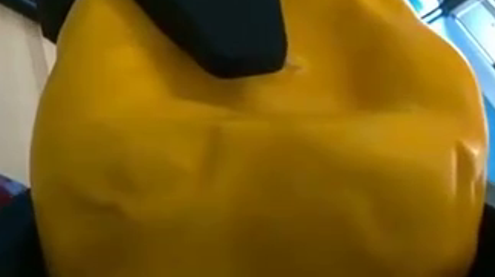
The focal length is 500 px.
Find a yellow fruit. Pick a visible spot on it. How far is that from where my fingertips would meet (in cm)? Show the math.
Where the fingertips would meet: at (267, 183), depth ≈ 10.9 cm
Yellow fruit: at (259, 202), depth ≈ 6.7 cm
Ahead = object depth − fingertip depth = 6.7 − 10.9 = -4.2 cm
Right of the fingertips ≈ -0.5 cm
Down from the fingertips ≈ -0.5 cm
Distance = √(ahead² + right² + down²) = √((-4.2)² + (-0.5)² + (-0.5)²) = 4.3 cm
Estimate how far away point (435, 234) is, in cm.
6.8
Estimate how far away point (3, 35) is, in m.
0.585
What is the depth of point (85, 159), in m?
0.067
